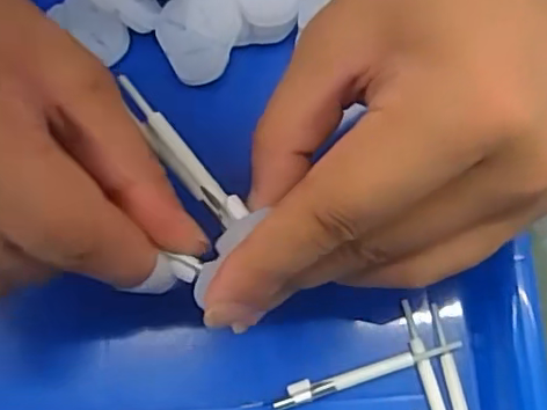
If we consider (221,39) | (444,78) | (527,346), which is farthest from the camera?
(221,39)

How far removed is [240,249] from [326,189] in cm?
3.2

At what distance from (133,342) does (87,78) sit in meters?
0.13

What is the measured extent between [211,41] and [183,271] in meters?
0.11

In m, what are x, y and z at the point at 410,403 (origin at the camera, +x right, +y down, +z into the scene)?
(0.050, 0.072, 0.242)

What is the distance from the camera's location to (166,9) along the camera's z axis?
0.911 feet

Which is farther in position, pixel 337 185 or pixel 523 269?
pixel 523 269

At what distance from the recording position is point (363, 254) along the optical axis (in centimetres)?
19.0

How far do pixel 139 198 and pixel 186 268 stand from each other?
26 mm

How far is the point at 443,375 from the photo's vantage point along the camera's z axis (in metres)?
0.24

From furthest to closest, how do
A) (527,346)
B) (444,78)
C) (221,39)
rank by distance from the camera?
1. (221,39)
2. (527,346)
3. (444,78)

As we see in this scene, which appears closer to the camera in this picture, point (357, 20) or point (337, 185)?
point (337, 185)

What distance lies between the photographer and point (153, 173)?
0.667 ft

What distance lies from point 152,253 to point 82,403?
0.370ft

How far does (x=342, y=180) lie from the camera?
6.57 inches

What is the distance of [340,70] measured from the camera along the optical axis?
191 millimetres

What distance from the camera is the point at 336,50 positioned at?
0.19 m

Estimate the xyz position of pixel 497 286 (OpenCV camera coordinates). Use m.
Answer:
(0.080, 0.029, 0.236)

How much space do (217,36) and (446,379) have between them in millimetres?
158

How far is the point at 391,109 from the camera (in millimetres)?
161

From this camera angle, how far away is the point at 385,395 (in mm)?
247

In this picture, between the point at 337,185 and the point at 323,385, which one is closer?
the point at 337,185

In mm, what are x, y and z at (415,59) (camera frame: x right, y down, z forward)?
(34, -35, 161)
